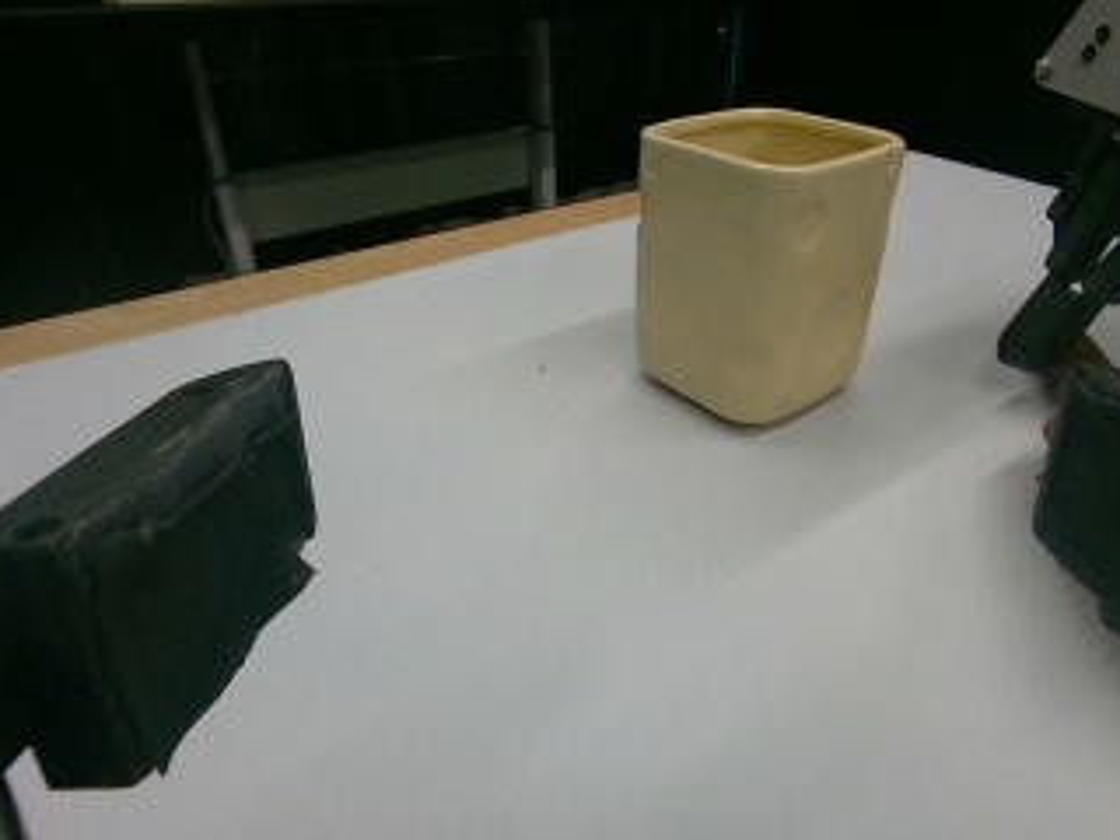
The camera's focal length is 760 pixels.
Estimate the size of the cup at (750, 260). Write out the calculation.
True size ≈ 13.5 cm
Edge pixels: (719, 416), (780, 111)
Size in pixels = √((780 - 719)² + (416 - 111)²) = 311 px
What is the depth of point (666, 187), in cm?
28.6
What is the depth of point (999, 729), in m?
0.20
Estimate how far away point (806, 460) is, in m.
0.30
